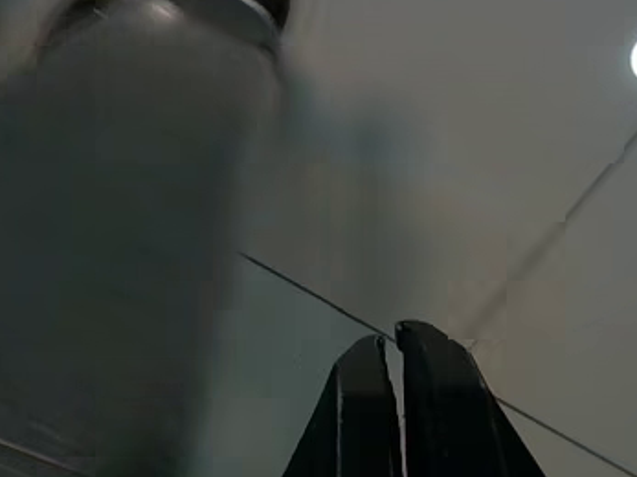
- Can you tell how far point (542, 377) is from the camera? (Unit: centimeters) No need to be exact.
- 72 centimeters
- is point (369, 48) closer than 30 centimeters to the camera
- no
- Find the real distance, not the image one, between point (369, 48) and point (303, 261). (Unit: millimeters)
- 191 millimeters
